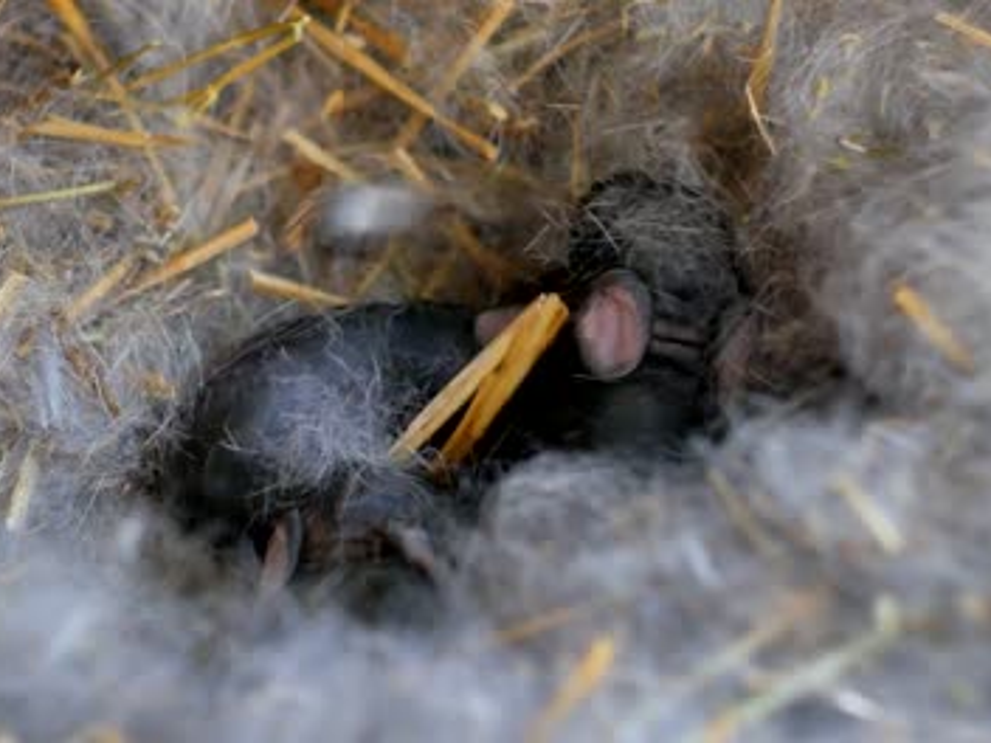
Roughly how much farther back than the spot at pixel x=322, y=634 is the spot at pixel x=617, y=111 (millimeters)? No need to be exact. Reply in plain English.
I'd say 75 mm.
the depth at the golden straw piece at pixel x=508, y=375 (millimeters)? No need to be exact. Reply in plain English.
Depth: 338 mm.
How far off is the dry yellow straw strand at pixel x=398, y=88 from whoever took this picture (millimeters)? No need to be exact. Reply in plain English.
I'd estimate 377 mm.
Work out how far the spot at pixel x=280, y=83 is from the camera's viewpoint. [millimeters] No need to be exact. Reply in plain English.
383 mm, roughly.
